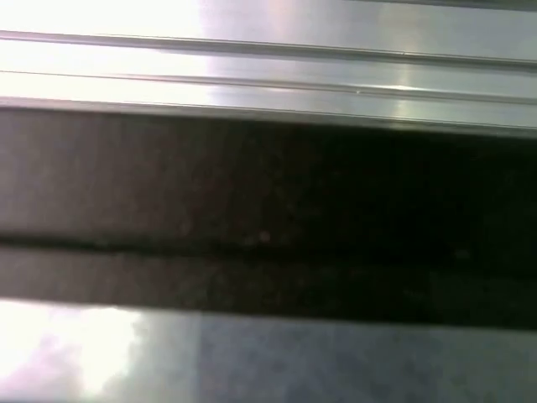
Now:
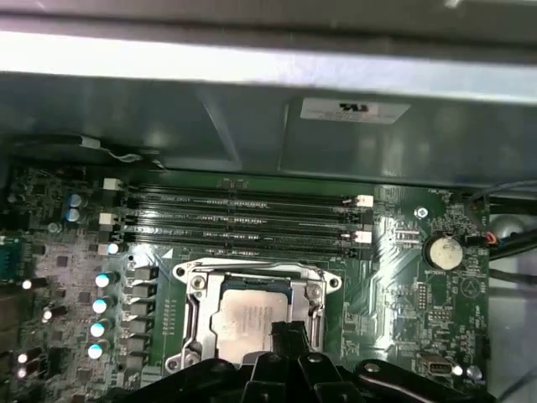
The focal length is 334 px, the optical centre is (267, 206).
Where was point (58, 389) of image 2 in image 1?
out of view
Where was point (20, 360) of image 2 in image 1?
out of view
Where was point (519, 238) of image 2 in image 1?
out of view
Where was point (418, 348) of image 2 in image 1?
out of view
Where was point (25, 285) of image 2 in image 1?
out of view
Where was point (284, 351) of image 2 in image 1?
out of view
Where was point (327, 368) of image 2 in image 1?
on the gripper
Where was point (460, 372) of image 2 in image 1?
out of view
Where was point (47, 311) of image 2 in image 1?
out of view
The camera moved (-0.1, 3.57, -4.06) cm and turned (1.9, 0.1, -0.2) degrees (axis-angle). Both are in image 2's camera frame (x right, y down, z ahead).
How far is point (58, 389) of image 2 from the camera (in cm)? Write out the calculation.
Same point in image 1: out of view, so can't triangulate
Estimated depth ≈ 20.1 cm
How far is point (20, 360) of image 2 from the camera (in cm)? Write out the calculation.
Same point in image 1: out of view, so can't triangulate
Estimated depth ≈ 19.1 cm
